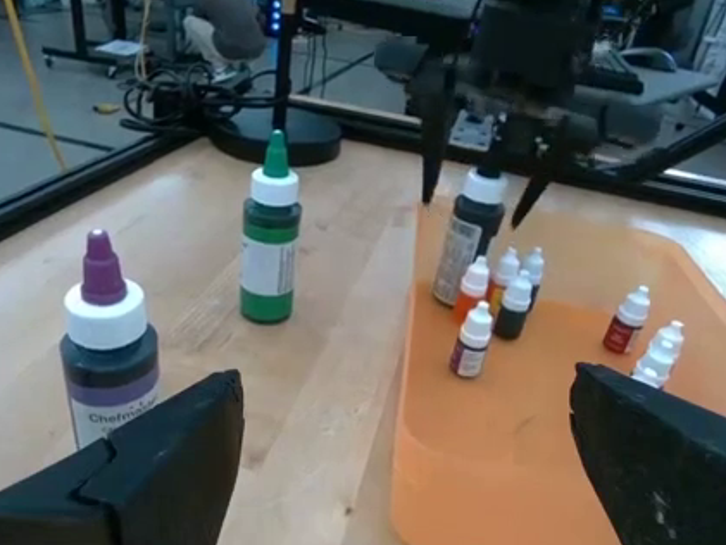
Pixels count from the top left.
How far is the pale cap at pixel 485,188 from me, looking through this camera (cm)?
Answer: 36.2cm
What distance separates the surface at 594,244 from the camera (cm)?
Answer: 40.6cm
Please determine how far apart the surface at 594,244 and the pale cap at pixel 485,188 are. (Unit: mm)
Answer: 103mm
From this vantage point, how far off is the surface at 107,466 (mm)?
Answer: 66mm
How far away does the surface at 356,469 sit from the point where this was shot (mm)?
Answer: 269mm
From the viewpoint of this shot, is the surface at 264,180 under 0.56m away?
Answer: yes
